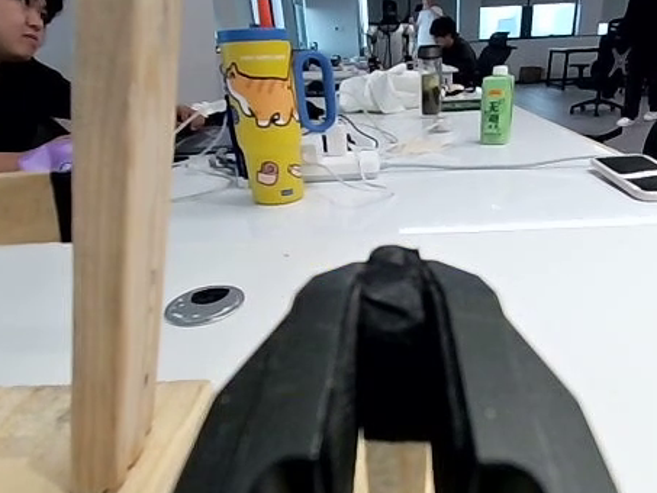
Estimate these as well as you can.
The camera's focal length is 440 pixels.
Compute the norm of the vector from pixel (605, 297) to pixel (570, 427). Report lengths in centimeters. Roughly is fine.
29

How much farther from the camera is pixel (89, 344) than pixel (570, 427)? Report lengths in centimeters. Roughly is fine.
11

Looking at this photo, what's the depth of pixel (263, 357)? Report lengths in centimeters. Roughly is fine.
7

Judging from the image, how far is pixel (248, 139) from pixel (534, 208)? Report lengths in centimeters. Roughly is fine.
36

What is the depth value of pixel (534, 208)? Report lengths in centimeters. Roughly is fine.
48

